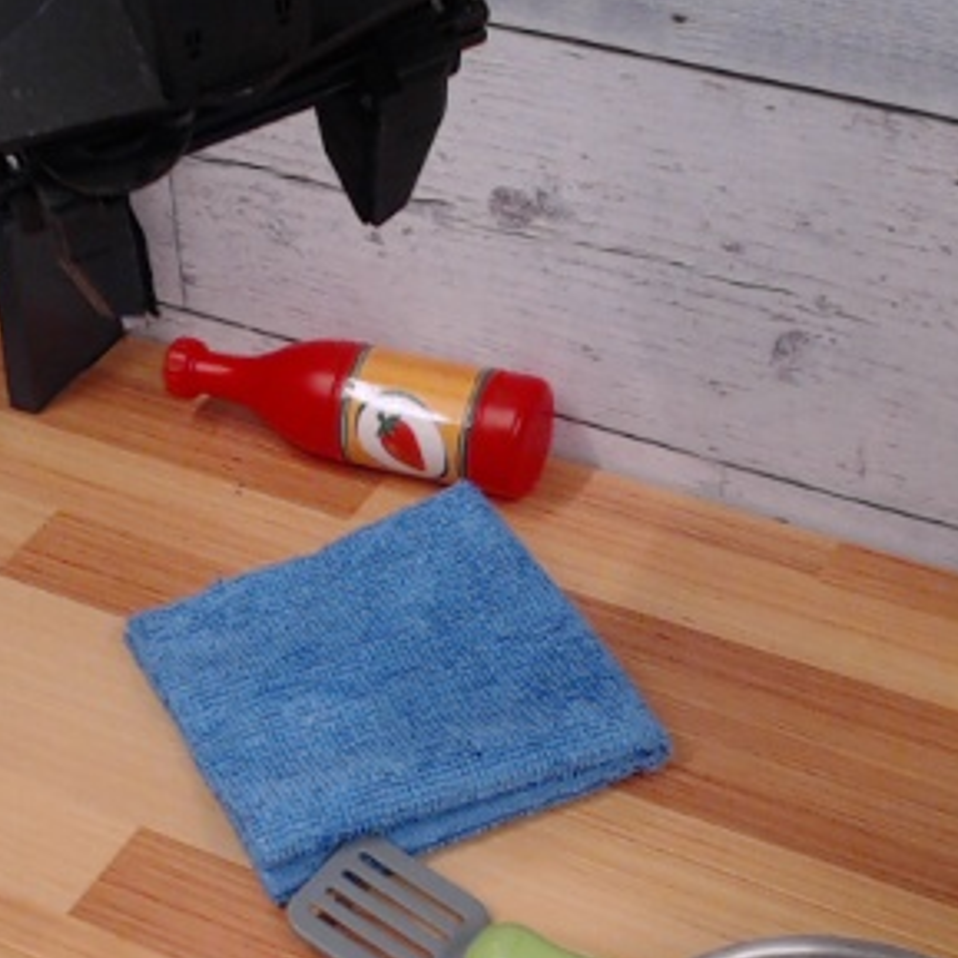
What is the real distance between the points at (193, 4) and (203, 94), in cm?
2.5
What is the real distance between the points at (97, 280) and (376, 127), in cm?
6.3
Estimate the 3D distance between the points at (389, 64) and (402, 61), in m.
0.004
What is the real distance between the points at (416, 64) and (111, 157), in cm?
5.9
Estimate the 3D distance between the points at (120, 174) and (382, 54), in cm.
5.4
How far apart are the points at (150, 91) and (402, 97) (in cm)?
5.0
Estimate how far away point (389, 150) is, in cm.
39.6
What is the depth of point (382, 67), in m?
0.379
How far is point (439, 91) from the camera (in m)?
0.384
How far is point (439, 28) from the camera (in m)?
0.377
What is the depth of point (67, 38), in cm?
36.0
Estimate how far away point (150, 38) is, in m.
0.347
